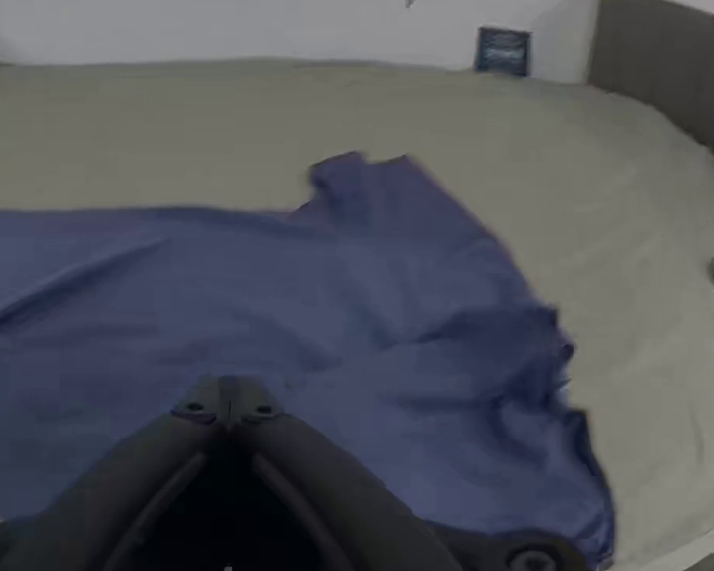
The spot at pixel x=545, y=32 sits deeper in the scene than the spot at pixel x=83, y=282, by 82 centimetres.
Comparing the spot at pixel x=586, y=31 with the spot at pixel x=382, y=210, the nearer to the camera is the spot at pixel x=382, y=210.
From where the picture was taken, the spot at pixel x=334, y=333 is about 33 centimetres away.
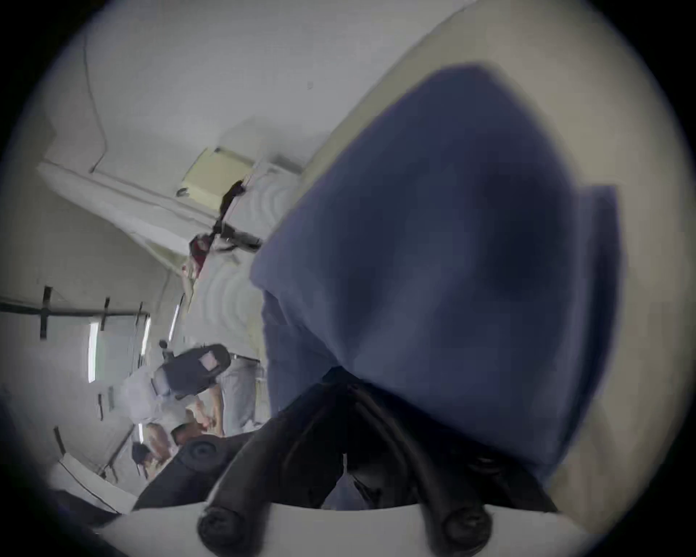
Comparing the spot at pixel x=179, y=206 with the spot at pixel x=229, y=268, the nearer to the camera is the spot at pixel x=229, y=268.
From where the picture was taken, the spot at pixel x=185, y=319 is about 82 centimetres away.
